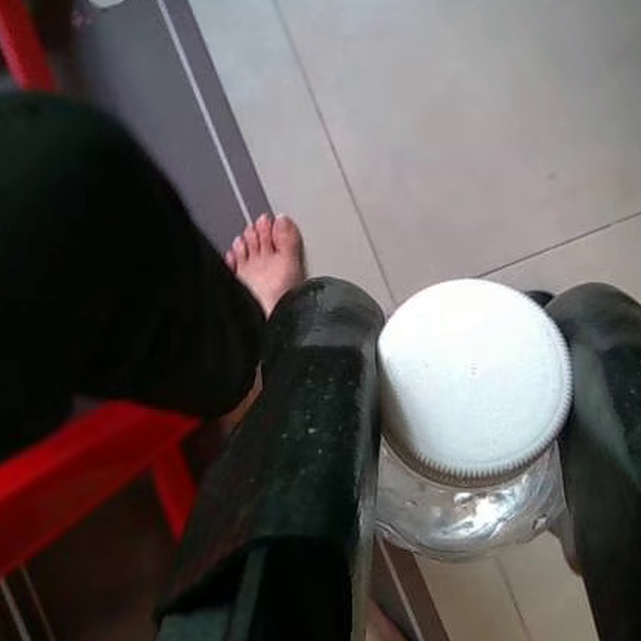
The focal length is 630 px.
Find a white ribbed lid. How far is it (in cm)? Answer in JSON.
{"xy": [471, 356], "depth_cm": 8.2}
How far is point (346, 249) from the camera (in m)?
0.677
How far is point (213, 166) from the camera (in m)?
0.691
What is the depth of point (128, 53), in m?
0.694
